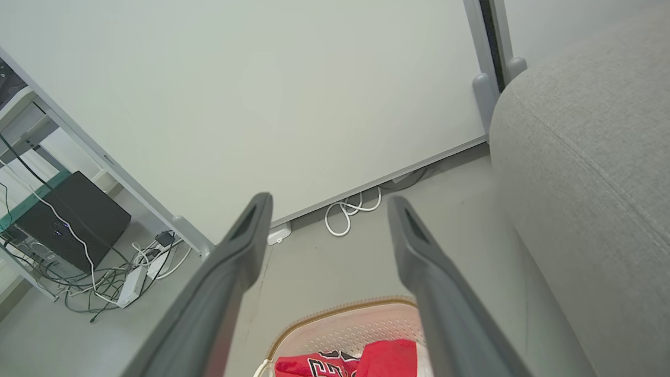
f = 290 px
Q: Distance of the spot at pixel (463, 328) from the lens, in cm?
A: Depth: 6.1 cm.
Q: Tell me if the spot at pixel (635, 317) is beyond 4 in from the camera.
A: Yes
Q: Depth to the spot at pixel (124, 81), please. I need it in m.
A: Estimated at 0.676 m.
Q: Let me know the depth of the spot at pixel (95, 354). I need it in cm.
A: Somewhere near 100.9 cm.
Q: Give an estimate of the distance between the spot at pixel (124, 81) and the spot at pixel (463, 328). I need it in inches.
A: About 34.0 in, straight-line.
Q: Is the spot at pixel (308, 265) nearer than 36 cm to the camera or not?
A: No
